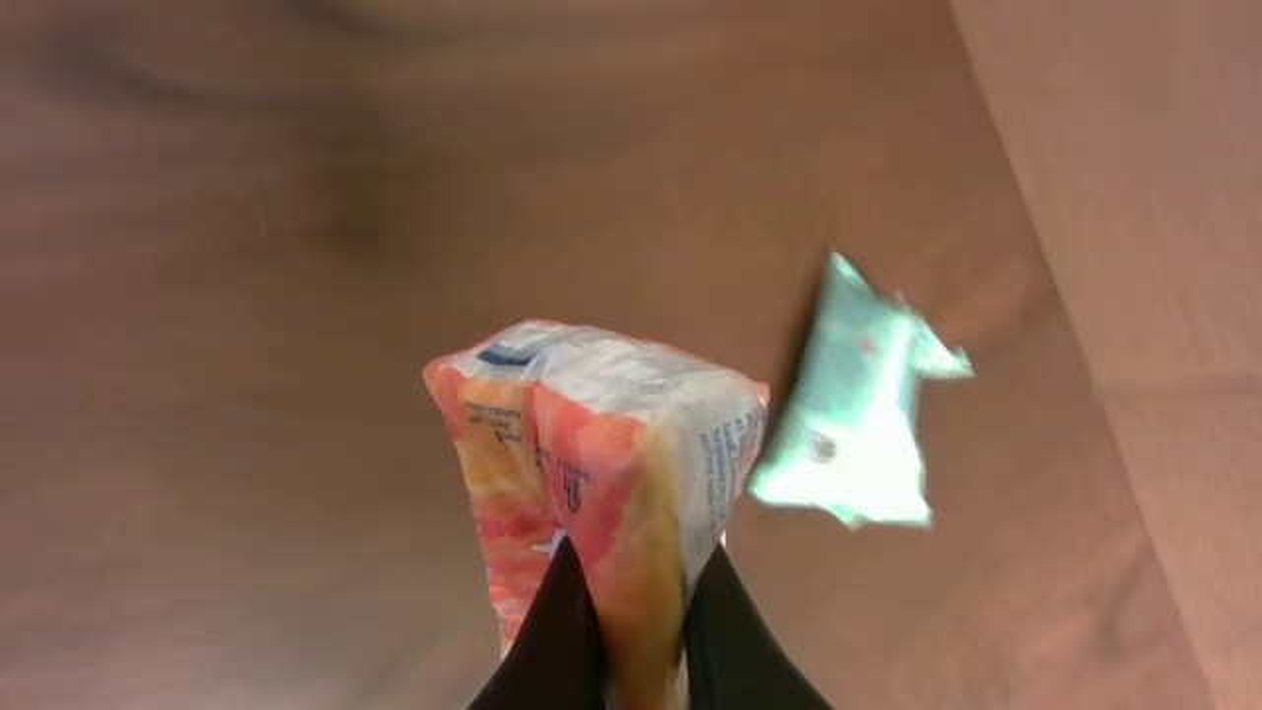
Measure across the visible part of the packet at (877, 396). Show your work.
Physical size ≈ 10.5 cm
Opposite edges: (836, 518), (907, 309)
Size in the image = √((907 − 836)² + (518 − 309)²) = 221 px
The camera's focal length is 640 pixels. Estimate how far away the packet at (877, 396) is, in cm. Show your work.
Depth = focal length × physical size / size in the image = 640 × 10.5 / 221 = 30.4 cm
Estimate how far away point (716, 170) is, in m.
0.323
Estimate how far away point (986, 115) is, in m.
0.429
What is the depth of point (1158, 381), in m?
0.423
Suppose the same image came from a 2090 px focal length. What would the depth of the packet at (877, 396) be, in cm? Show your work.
Depth = focal length × physical size / size in the image = 2090 × 10.5 / 221 = 99.3 cm
